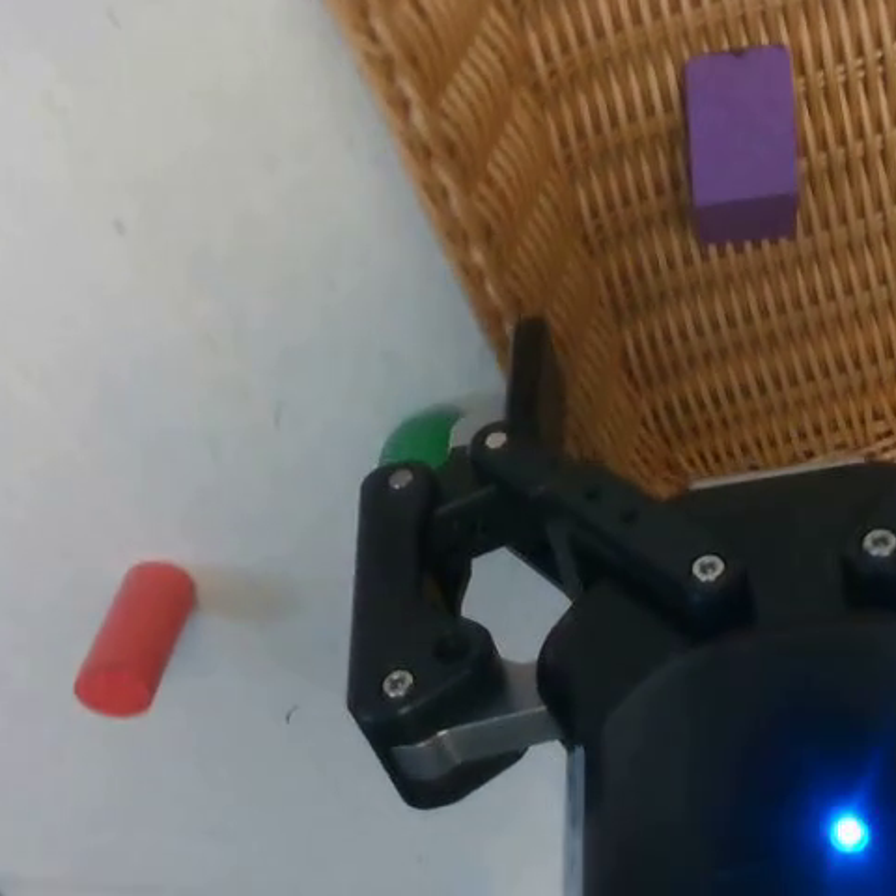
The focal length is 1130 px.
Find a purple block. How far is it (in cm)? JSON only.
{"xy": [743, 148], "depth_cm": 32.0}
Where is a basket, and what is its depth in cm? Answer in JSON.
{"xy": [546, 208], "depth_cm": 34.1}
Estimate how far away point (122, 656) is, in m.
0.43
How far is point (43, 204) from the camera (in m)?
0.37
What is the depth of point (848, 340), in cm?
38.5
